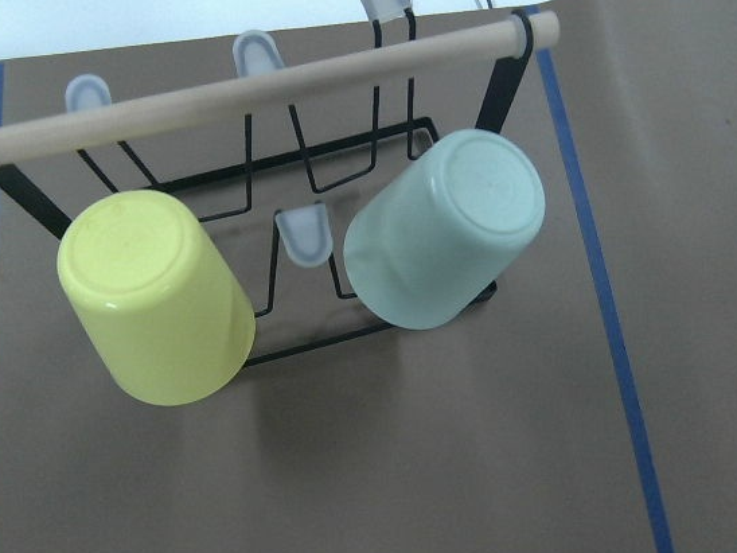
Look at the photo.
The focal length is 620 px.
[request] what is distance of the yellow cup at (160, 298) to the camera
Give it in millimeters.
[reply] About 228mm from the camera.
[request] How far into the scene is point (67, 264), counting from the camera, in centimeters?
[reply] That's 23cm.
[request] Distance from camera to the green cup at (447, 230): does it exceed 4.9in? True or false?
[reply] True.
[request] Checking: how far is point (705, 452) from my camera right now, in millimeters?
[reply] It's roughly 386mm from the lens.
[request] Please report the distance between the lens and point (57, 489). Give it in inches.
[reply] 15in or so.
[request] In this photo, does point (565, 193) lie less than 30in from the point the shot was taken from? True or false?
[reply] True.
